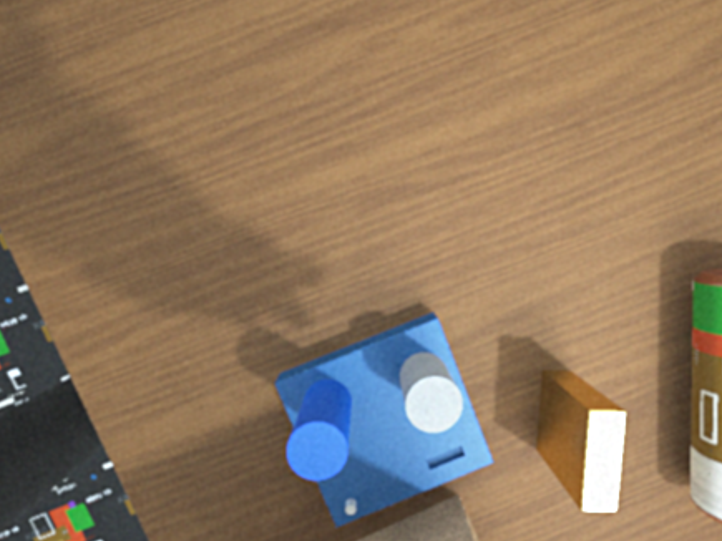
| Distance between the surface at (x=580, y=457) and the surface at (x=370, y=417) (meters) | 0.11 |
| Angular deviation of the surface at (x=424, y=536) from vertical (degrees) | 0 |
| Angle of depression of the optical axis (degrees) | 85 |
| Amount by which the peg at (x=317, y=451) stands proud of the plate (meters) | 0.06 |
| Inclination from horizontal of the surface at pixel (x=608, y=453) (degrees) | 0 |
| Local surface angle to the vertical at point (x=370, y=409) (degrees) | 90 |
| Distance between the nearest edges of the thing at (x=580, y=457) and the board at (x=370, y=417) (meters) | 0.03 |
